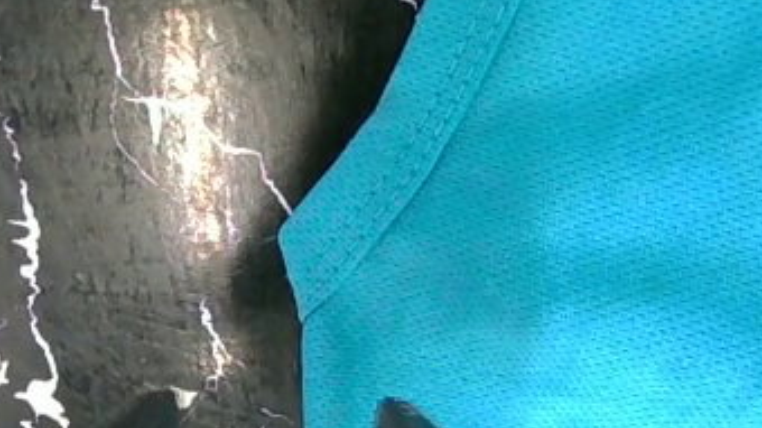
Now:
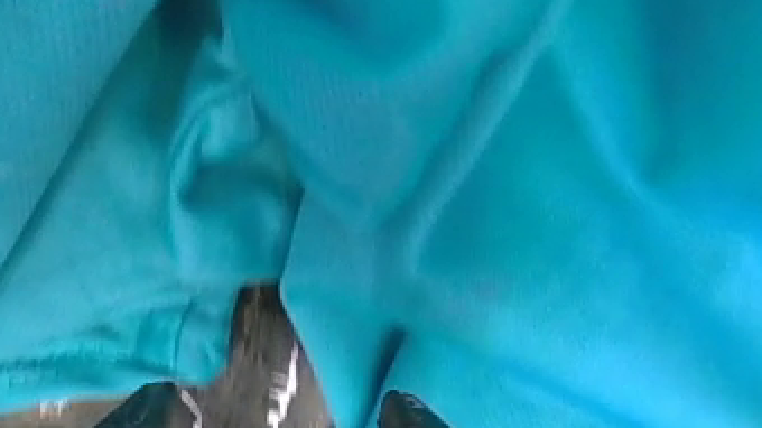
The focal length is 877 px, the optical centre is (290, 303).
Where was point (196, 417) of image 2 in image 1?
out of view
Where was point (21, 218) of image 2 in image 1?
out of view
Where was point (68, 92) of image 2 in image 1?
out of view
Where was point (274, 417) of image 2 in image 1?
[27, 271]
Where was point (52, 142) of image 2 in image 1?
out of view
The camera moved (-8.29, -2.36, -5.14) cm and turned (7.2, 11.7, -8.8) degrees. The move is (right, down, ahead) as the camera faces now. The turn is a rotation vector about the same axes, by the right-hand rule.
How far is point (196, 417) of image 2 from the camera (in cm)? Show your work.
Match in image 1: out of view, so can't triangulate
Depth ≈ 21.2 cm
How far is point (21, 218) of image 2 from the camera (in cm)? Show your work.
Match in image 1: out of view, so can't triangulate
Depth ≈ 15.8 cm
